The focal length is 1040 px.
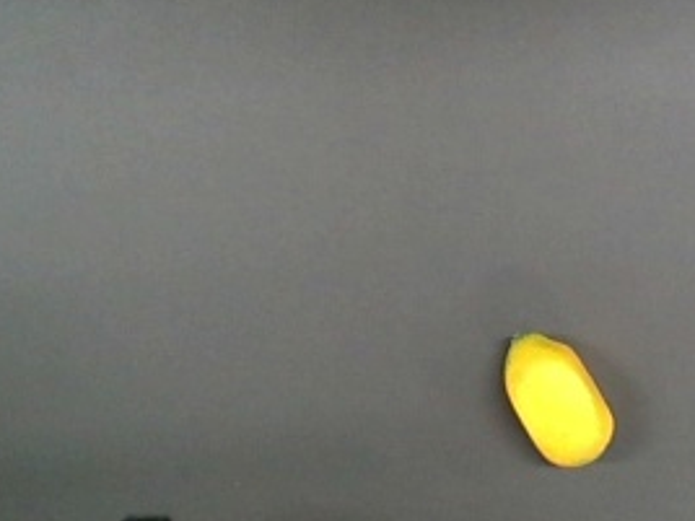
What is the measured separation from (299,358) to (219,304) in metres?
0.059

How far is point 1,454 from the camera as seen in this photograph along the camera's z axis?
694mm

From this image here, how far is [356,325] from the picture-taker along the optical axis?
632 mm

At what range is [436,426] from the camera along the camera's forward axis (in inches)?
24.65

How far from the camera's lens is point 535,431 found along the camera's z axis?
57.1cm

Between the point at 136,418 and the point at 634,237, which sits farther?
the point at 136,418

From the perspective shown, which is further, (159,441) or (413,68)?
(159,441)

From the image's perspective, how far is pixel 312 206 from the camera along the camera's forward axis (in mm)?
631

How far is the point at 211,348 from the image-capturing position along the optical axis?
25.76 inches

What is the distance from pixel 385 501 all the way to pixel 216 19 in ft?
1.009

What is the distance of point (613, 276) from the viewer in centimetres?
59.6

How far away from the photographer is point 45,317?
0.677m

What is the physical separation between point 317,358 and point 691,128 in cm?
26.2

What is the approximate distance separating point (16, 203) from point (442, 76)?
27.2 cm

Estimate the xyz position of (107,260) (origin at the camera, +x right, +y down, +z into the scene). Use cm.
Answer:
(-14.3, -0.1, 66.4)

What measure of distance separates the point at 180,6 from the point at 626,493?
39.6cm

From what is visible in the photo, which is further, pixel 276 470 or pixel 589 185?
pixel 276 470

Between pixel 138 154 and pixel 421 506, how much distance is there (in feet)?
0.895

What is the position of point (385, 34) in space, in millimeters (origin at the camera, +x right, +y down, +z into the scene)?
(22, -134, 611)

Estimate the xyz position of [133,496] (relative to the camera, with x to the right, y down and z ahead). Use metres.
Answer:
(-0.127, 0.143, 0.679)

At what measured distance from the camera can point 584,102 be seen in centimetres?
58.9
